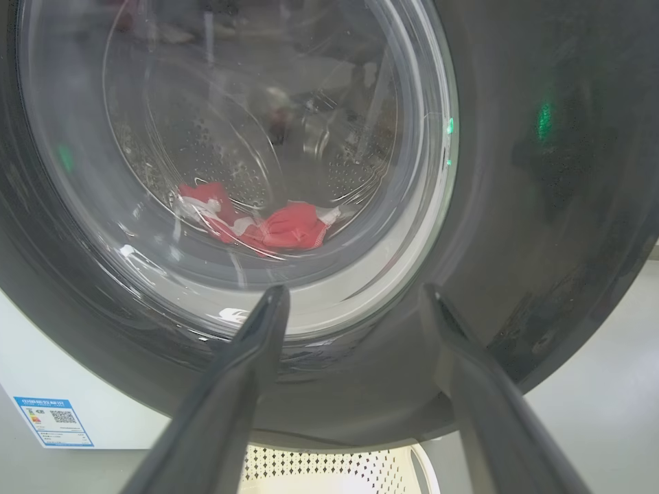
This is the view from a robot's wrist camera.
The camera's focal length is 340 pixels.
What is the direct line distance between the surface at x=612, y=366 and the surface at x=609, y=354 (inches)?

1.7 in

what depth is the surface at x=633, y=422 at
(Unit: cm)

57.7 cm

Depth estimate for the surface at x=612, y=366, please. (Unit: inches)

27.7 in

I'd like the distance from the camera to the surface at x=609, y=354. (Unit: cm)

73.6 cm

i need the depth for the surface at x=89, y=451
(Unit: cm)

49.7 cm

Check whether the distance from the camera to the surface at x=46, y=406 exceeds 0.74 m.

no

